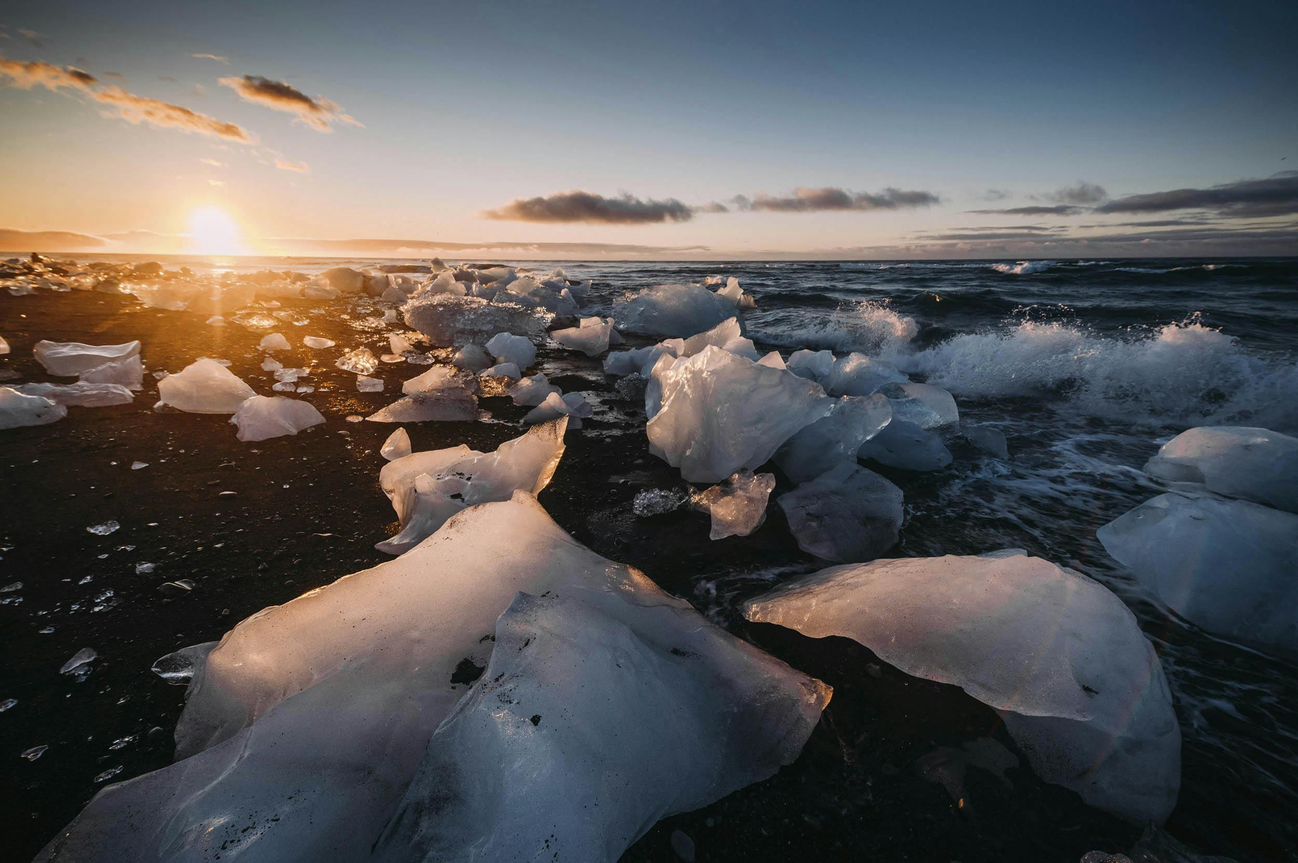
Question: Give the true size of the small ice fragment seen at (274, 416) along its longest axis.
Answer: 0.35 metres

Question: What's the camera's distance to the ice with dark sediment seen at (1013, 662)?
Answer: 1.15 metres

